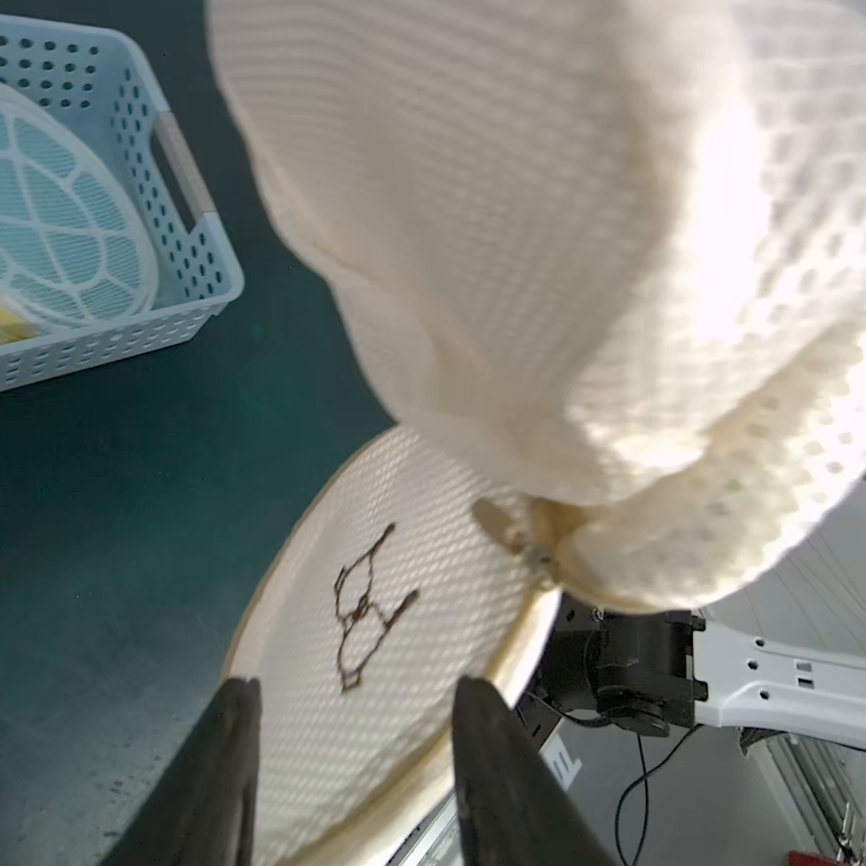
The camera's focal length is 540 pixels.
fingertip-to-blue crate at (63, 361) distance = 32.7 cm.
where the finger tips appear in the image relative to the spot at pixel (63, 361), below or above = Below.
